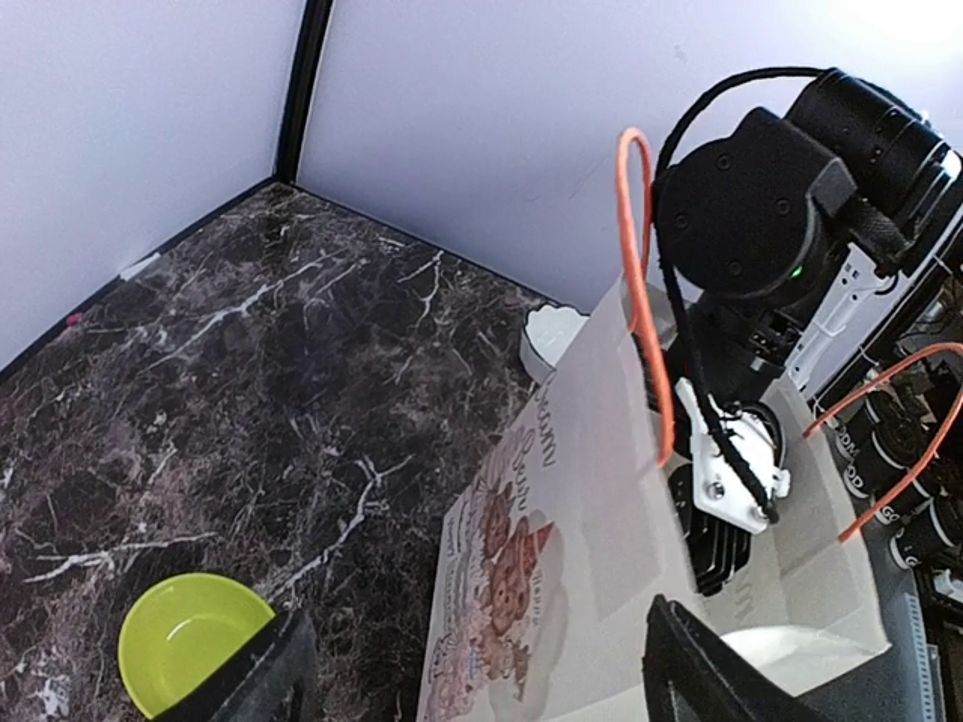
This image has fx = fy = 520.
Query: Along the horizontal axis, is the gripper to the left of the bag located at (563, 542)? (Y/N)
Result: Y
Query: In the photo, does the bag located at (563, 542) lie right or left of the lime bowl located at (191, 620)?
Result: right
